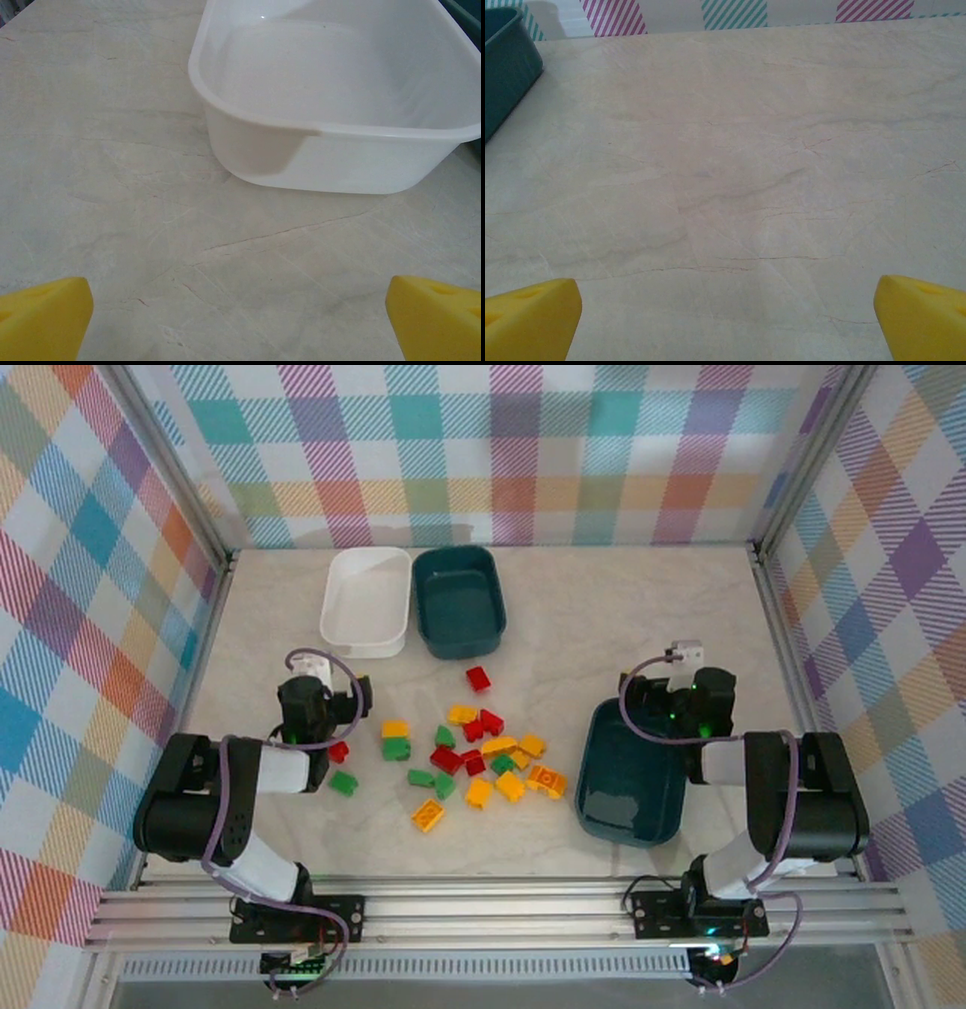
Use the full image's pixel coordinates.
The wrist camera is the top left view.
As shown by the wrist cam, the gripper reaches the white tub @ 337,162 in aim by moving up.
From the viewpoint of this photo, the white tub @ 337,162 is 6 inches away.
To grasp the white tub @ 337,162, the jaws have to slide right.
